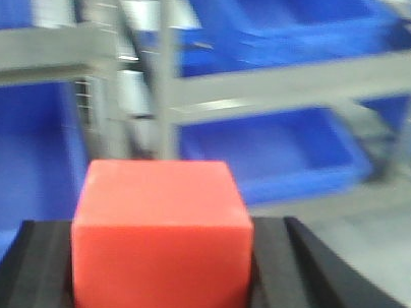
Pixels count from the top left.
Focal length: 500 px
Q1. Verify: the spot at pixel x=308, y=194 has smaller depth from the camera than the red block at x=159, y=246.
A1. no

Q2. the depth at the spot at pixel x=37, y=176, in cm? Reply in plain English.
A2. 132.9 centimetres or so.

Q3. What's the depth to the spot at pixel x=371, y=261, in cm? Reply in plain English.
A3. The camera is 126.4 centimetres from the spot at pixel x=371, y=261.

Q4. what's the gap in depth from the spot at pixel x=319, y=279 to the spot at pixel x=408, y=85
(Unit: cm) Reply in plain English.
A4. The spot at pixel x=408, y=85 is farther by 91.3 centimetres.

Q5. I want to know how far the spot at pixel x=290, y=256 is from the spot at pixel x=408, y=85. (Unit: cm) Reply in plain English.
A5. 98.8 centimetres or so.

